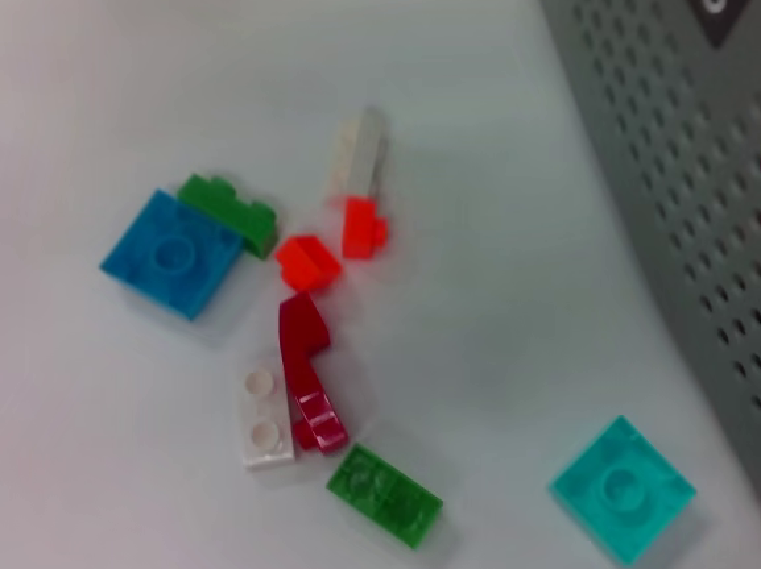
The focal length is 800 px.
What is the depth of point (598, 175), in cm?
28.5
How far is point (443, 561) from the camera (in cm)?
23.9
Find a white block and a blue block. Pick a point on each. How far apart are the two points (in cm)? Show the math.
White block: at (261, 391), depth ~ 24.1 cm
Blue block: at (174, 254), depth ~ 25.4 cm
Offset in the image plane ~ 5.1 cm
Depth offset = 25.4 - 24.1 = 1.3 cm
Total distance = sqrt(offset in the image plane**2 + depth offset**2) = sqrt(5.1**2 + 1.3**2) = 5.3 cm
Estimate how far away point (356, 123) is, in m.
0.276
